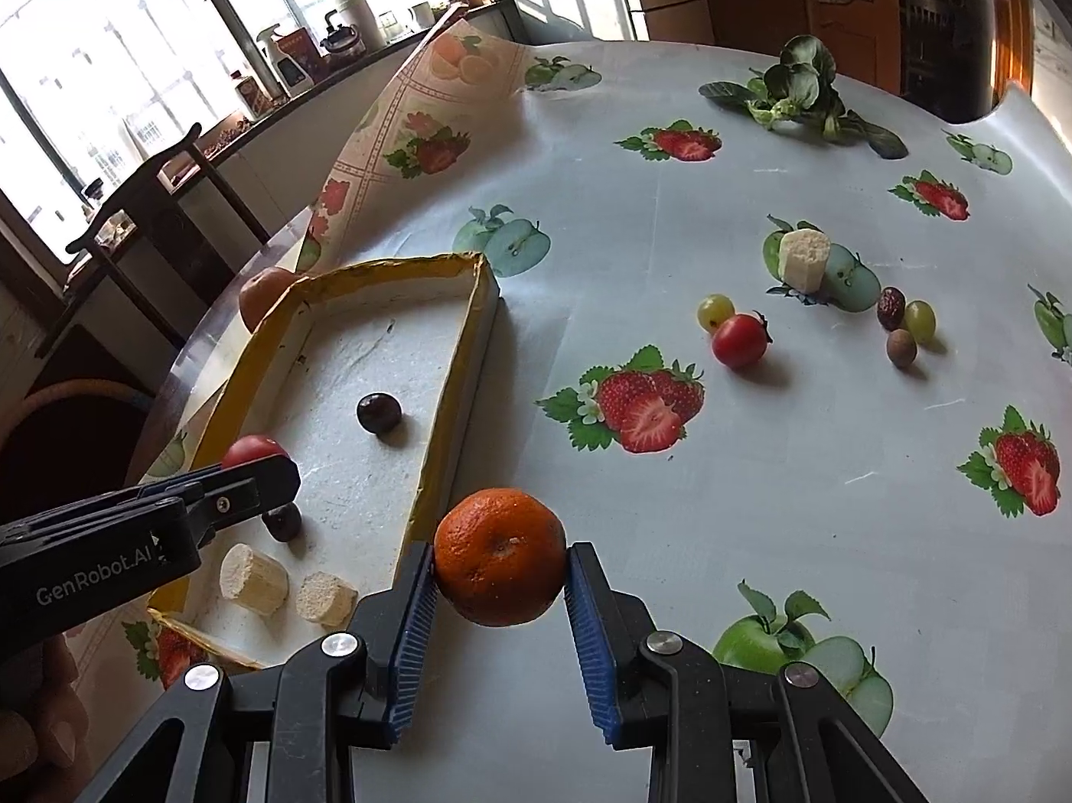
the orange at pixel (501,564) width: 33 millimeters
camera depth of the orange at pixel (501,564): 109 millimeters
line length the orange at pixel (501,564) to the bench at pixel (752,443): 174 millimeters
